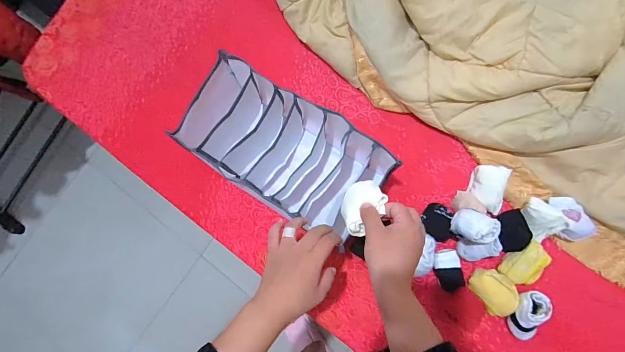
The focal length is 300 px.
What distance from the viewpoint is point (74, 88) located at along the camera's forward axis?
63.7cm

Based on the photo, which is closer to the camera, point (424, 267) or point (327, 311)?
point (424, 267)

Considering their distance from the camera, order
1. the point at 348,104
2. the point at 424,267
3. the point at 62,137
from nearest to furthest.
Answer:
the point at 424,267 → the point at 348,104 → the point at 62,137

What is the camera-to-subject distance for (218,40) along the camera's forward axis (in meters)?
0.657

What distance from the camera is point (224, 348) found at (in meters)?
0.312

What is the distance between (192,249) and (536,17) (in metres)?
1.422

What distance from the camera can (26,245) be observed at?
45.53 inches

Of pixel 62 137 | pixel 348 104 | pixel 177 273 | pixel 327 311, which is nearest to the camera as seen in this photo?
pixel 327 311

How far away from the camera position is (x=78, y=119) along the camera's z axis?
0.634 m

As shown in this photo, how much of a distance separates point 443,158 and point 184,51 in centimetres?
59.3

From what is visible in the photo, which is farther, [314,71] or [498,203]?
[314,71]

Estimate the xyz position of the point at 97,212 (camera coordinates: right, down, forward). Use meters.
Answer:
(-0.925, 0.158, 1.252)

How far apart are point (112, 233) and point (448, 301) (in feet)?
4.481

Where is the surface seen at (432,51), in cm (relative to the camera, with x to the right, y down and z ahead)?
(22.0, -22.7, 55.7)

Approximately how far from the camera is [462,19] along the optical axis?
20.60 inches

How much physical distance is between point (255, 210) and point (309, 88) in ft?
0.894

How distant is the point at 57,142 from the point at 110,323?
811mm

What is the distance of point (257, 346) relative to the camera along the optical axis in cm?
32.2

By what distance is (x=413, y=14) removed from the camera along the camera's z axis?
55.0cm

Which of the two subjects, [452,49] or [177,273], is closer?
[452,49]

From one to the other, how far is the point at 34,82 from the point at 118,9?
0.250m

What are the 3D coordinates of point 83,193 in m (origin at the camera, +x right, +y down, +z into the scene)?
(-0.958, 0.075, 1.217)

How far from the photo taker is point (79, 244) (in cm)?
125.8
